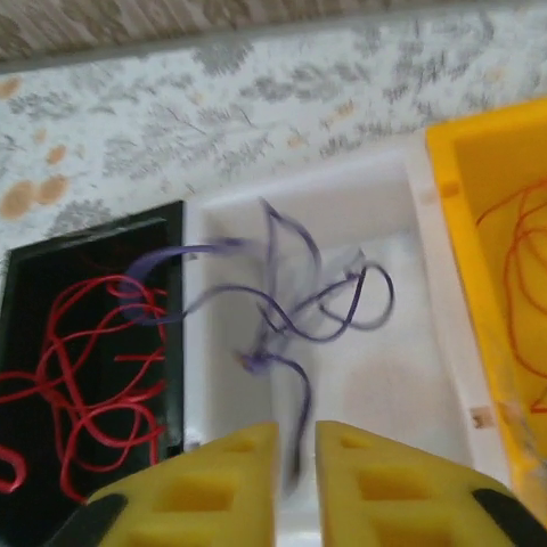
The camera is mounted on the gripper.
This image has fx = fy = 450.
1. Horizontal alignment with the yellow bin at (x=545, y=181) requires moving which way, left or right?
Hmm, right.
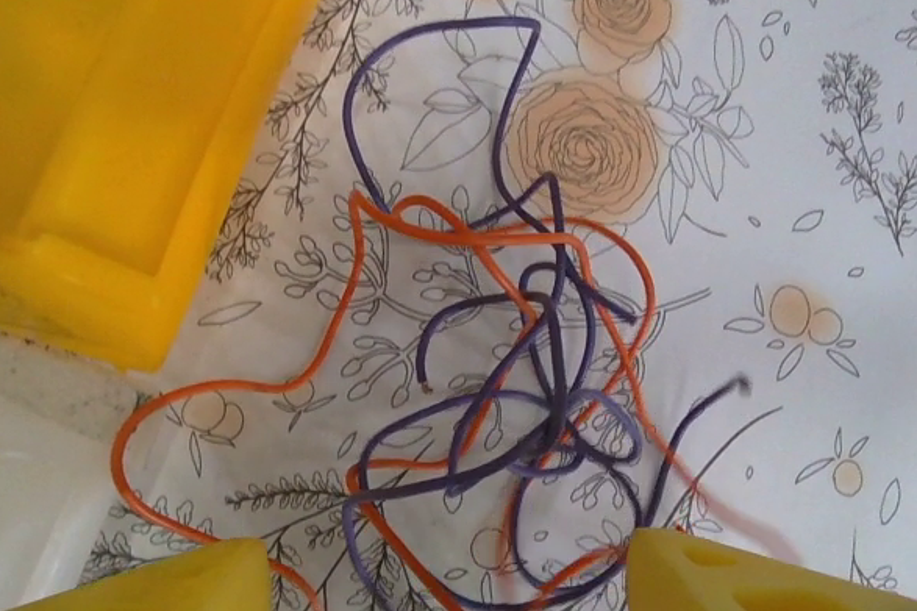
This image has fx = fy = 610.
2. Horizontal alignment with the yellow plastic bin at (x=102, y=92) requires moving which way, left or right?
Hmm, left.
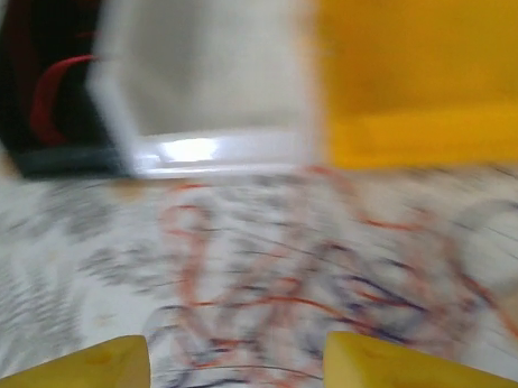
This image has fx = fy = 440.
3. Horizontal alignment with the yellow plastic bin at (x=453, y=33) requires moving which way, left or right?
Hmm, right.
